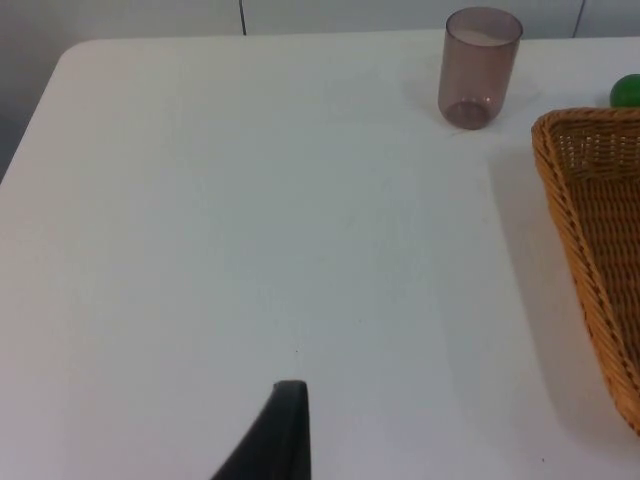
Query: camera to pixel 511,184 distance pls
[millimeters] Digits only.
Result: 582
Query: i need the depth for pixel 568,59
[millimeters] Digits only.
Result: 720
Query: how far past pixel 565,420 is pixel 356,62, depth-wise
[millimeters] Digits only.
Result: 304
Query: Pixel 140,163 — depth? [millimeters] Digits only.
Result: 614
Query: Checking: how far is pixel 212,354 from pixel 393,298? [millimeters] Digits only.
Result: 150
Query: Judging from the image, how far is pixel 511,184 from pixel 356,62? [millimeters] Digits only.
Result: 258
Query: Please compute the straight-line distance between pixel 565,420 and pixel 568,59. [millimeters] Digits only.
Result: 465
